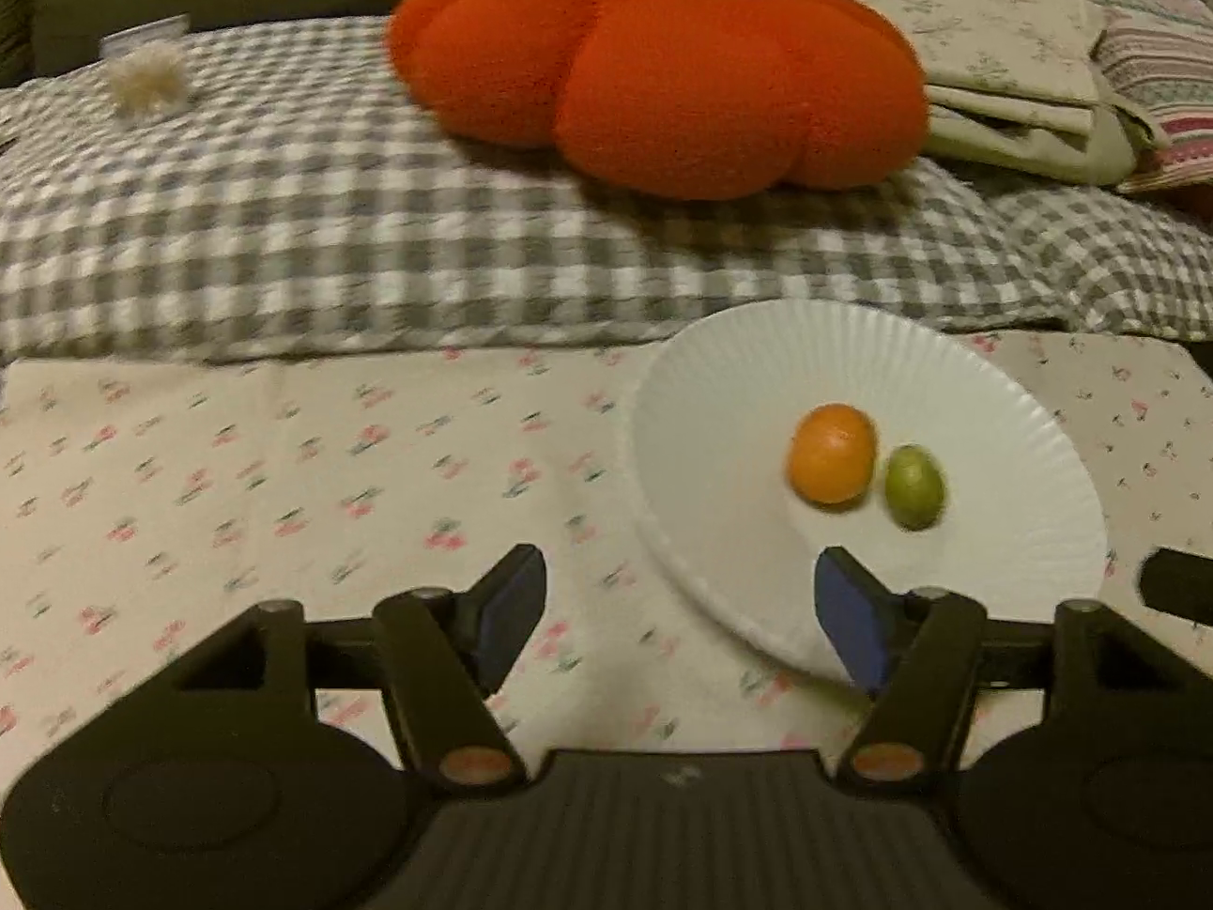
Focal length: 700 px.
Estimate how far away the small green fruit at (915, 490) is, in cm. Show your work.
Actual size ≈ 3.7 cm
Edges: (915, 445), (915, 531)
Size in the image = 531 - 445 = 86 px
Depth = focal length × actual size / size in the image = 700 × 3.7 / 86 = 30.1 cm
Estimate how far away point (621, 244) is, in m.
0.357
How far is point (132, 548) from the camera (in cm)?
21.9
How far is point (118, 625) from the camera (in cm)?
19.3
